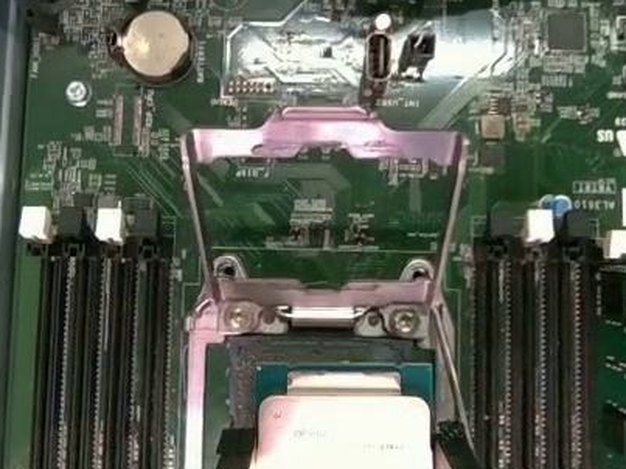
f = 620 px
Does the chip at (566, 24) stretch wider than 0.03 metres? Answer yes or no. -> no
